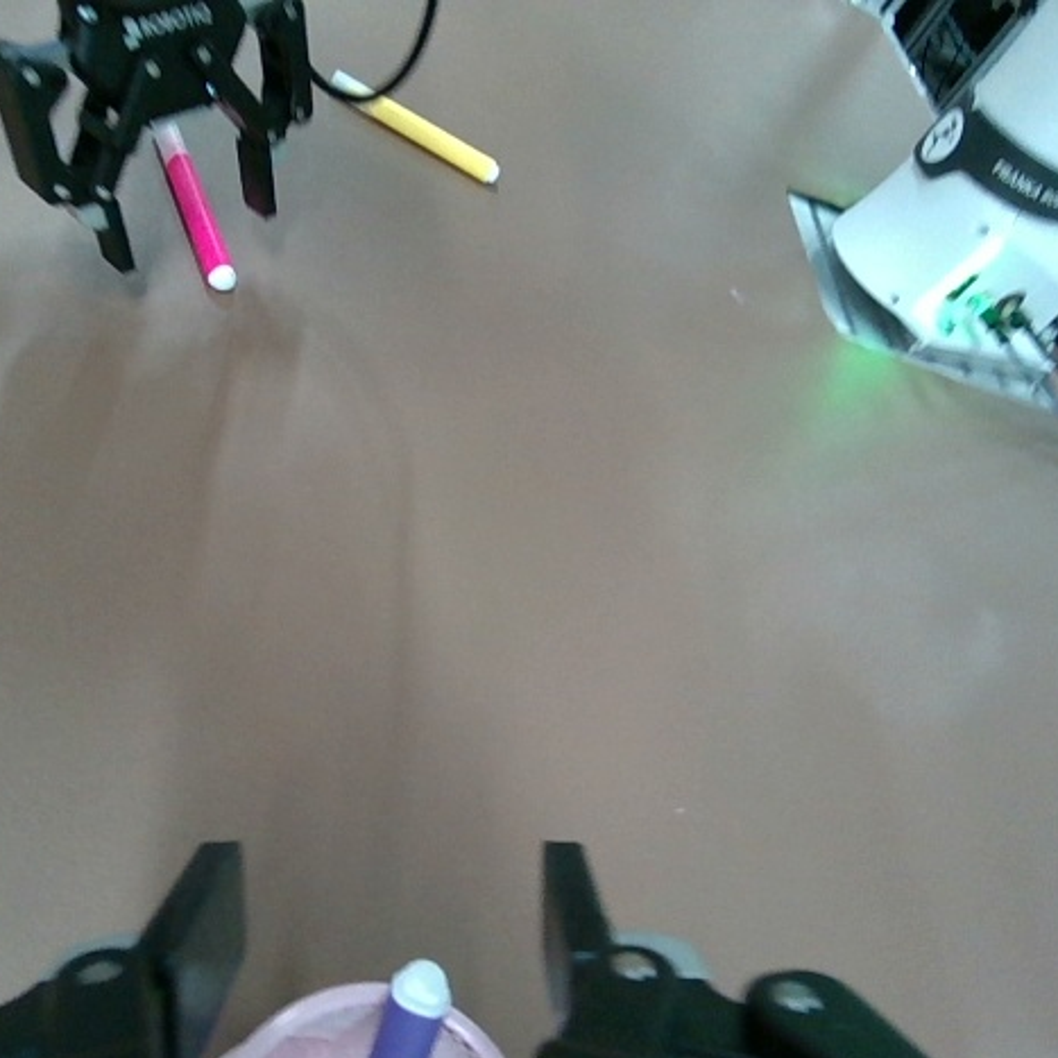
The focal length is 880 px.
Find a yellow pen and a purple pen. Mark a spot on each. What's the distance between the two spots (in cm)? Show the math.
Yellow pen: pixel (417, 130), depth ~ 61.1 cm
Purple pen: pixel (404, 1029), depth ~ 18.1 cm
Gap across the image ~ 39.5 cm
Depth gap = 61.1 - 18.1 = 43.0 cm
Total distance = sqrt(gap across the image**2 + depth gap**2) = sqrt(39.5**2 + 43.0**2) = 58.4 cm
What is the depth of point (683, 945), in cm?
37.1
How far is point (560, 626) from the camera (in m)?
0.441
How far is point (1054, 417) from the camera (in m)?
0.748
